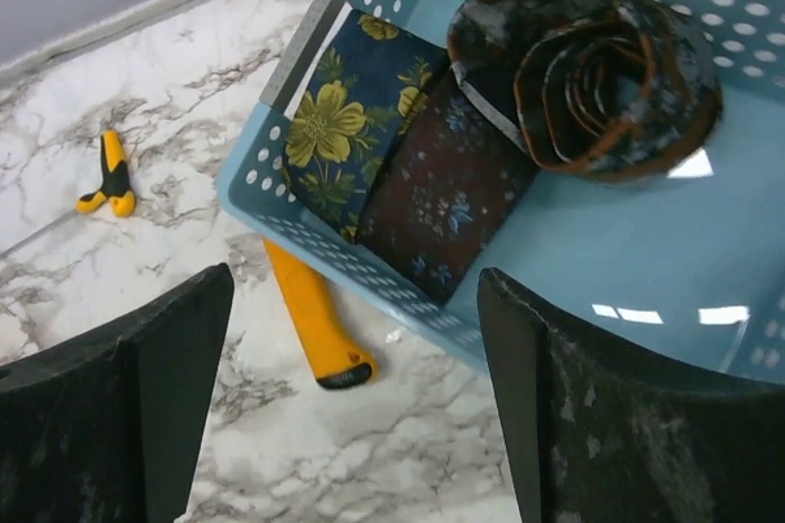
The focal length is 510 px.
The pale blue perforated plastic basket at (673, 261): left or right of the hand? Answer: right
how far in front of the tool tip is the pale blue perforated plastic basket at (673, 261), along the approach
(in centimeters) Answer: 7.9
